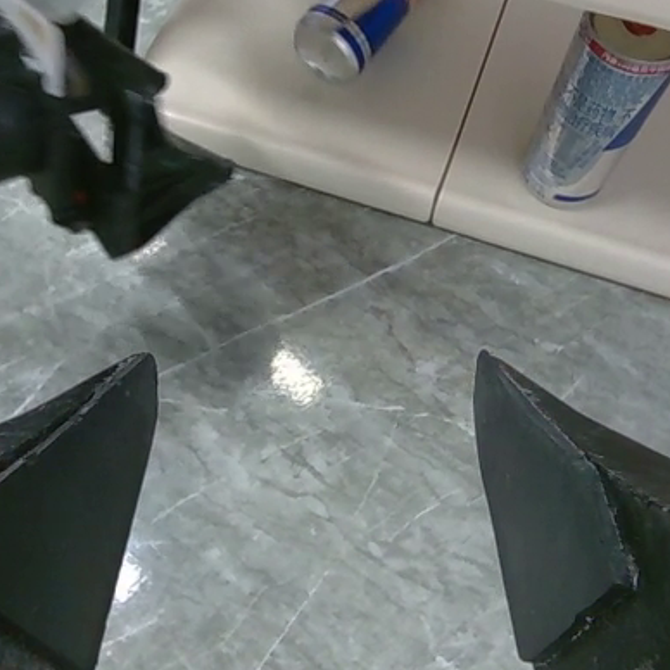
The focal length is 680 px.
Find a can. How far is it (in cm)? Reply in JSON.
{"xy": [620, 66], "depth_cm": 31.2}
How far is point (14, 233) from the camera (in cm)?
46.0
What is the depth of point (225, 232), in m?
0.456
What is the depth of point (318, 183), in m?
0.454
